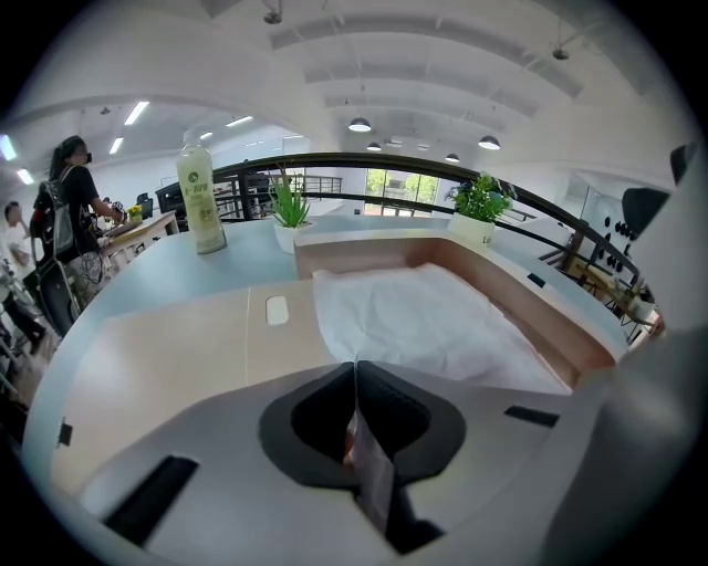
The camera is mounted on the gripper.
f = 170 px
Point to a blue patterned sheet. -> I can't tell, because I don't see any blue patterned sheet.
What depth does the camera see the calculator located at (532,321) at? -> This image doesn't seem to have a calculator in it.
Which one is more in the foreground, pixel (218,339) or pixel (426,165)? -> pixel (218,339)
